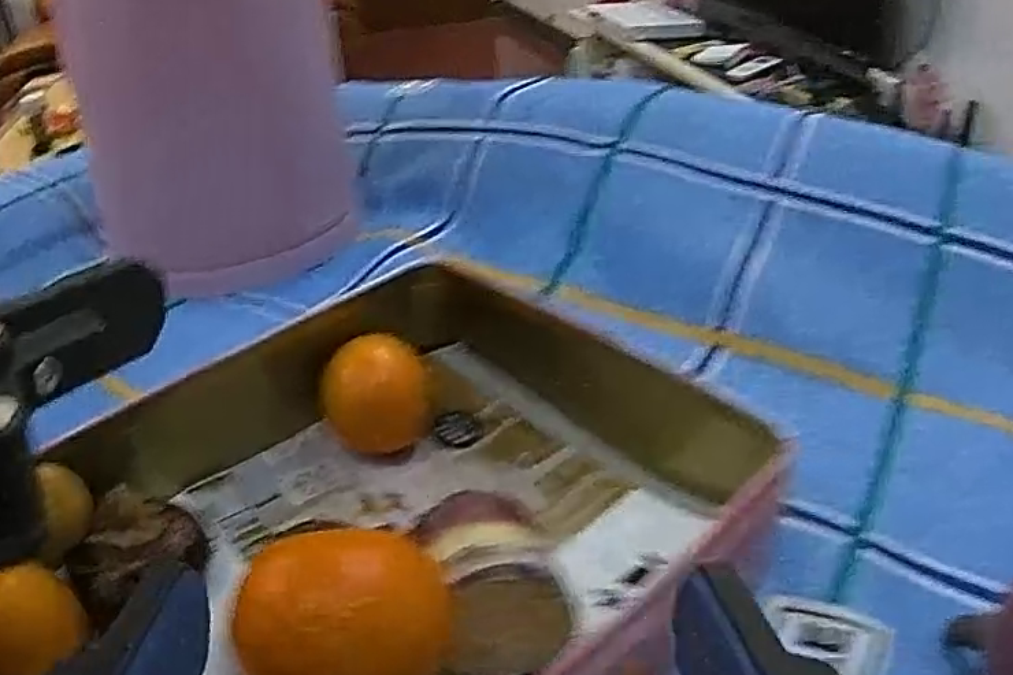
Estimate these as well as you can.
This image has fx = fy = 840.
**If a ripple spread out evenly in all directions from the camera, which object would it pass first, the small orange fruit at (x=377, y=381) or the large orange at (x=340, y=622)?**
the large orange

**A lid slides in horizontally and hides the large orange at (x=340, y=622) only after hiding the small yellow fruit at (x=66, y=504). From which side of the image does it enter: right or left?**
left

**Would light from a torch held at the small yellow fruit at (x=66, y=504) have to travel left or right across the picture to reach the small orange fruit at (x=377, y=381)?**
right

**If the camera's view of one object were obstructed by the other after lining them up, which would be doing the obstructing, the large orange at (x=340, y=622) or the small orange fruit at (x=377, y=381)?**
the large orange

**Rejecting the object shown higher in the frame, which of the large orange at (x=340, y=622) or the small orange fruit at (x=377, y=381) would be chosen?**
the large orange

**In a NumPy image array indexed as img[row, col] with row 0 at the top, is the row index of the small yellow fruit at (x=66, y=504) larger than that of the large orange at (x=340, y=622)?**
no

